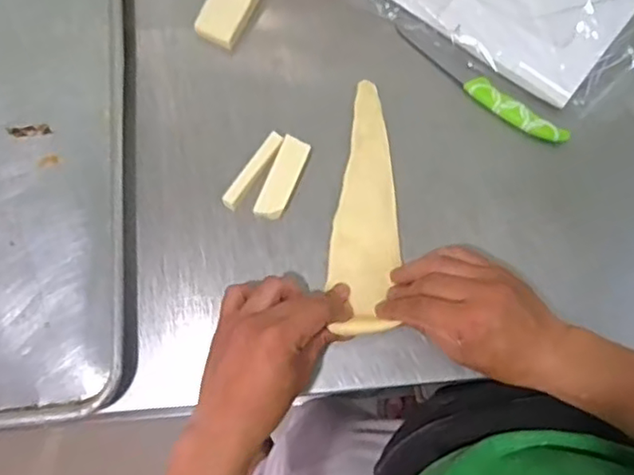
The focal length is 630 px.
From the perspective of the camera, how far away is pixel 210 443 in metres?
0.439

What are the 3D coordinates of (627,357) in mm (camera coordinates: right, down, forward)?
(216, 84, 429)

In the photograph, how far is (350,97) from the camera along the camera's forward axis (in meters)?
0.585

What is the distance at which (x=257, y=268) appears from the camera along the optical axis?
550mm

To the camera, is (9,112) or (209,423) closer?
(209,423)

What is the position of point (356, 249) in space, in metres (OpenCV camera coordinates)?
(0.034, 0.011, 0.541)

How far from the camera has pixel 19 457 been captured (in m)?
1.960

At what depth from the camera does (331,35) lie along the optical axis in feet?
1.985

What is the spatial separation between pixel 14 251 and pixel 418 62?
1.306 feet

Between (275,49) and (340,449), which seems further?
(340,449)

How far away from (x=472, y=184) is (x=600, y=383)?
0.205m

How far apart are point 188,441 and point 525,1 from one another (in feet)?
1.607

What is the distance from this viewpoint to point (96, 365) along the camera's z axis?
0.536m

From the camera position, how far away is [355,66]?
593mm

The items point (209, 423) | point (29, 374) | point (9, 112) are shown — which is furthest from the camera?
point (9, 112)

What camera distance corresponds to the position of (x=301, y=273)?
0.546 m

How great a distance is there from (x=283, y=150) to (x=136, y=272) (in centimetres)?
16.3

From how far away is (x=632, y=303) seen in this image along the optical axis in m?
0.536

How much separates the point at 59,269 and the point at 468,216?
35.8 cm

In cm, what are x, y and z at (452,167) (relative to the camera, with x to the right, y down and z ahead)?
(12.2, -6.3, 56.4)

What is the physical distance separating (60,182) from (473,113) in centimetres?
37.4

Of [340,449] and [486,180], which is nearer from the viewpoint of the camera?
[486,180]

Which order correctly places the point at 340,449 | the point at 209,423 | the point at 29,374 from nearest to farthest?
the point at 209,423 → the point at 29,374 → the point at 340,449
